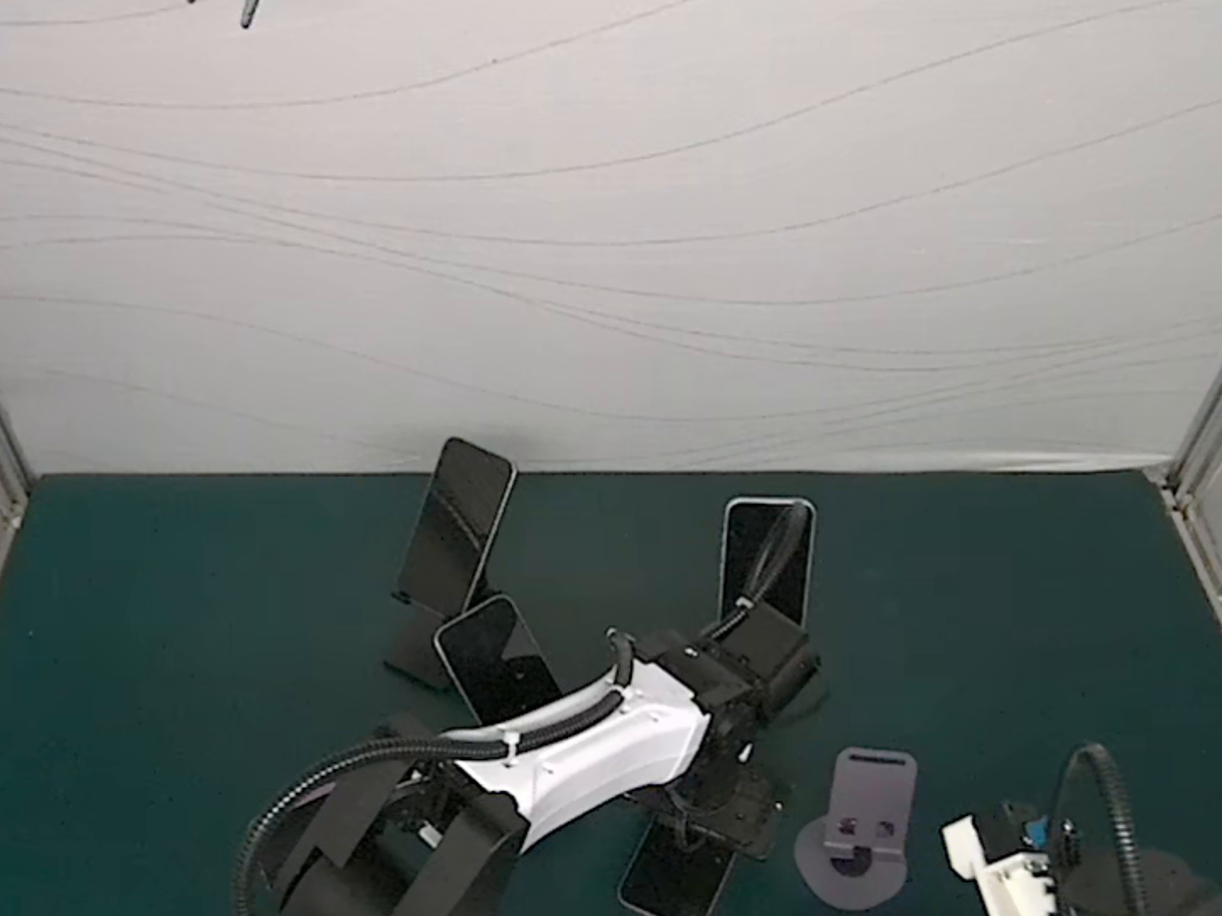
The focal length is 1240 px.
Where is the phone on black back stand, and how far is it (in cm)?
(455, 507), 138.7 cm
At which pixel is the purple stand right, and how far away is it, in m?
(856, 856), 0.918 m
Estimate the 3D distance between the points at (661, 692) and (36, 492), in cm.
81.1
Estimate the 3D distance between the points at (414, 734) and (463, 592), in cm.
43.3
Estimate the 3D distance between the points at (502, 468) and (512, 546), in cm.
6.5
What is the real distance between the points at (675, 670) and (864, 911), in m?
0.33
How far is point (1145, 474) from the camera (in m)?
1.29
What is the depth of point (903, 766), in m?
0.91
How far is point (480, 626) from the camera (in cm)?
94.7
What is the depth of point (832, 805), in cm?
91.6
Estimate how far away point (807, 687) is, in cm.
84.7
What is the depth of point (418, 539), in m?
1.05
